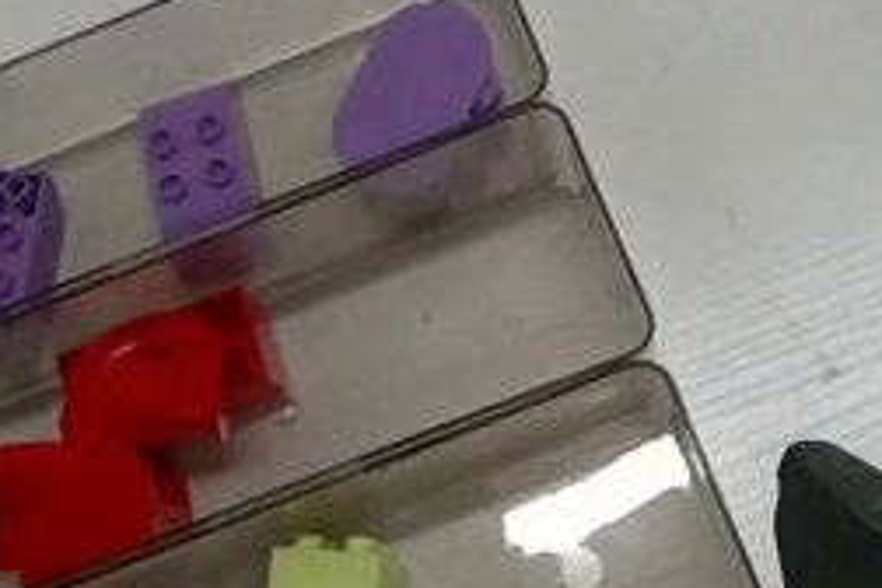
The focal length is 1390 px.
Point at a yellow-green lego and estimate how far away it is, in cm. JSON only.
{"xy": [351, 586], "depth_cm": 38.2}
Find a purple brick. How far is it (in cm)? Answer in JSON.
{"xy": [194, 134], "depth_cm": 44.5}
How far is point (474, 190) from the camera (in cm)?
43.0
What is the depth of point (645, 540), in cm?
40.3
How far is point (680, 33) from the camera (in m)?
0.45
